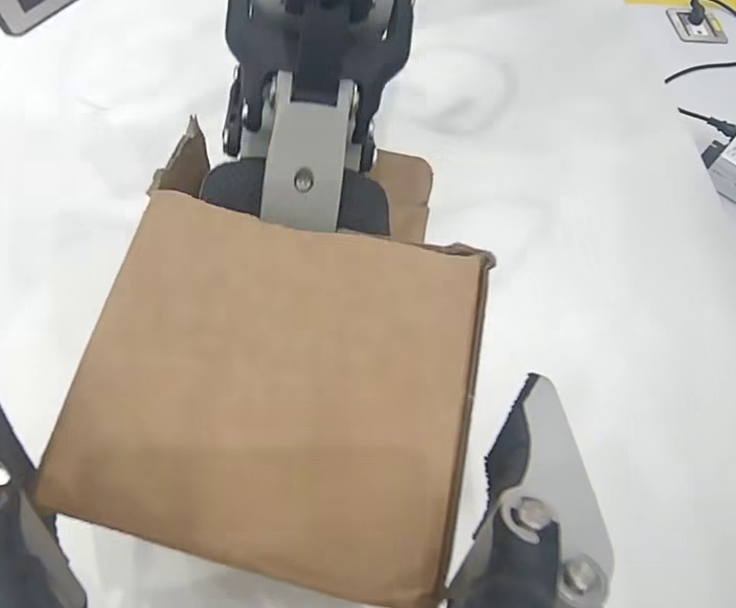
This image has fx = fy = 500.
Q1. Is the spot at (645, 2) or the spot at (198, 533) the nearer one?
A1. the spot at (198, 533)

Q2. Estimate the distance from the camera to the spot at (144, 270). In inches, please.
A2. 4.5 in

Q3. Out of the spot at (726, 38) and the spot at (551, 218), which is closer in?
A3. the spot at (551, 218)

Q4. please estimate depth for the spot at (166, 268)
In inches, please.
A4. 4.6 in

Q5. Depth of the spot at (275, 61) from the viewer, in inches?
A5. 5.3 in

Q6. I need the actual distance from the spot at (166, 268) to the spot at (645, 2), not the on-screen one. In inches, please.
A6. 66.3 in

Q7. In three-dimensional space, how far apart are the spot at (198, 533) and the spot at (551, 218), in inches?
A7. 8.3 in

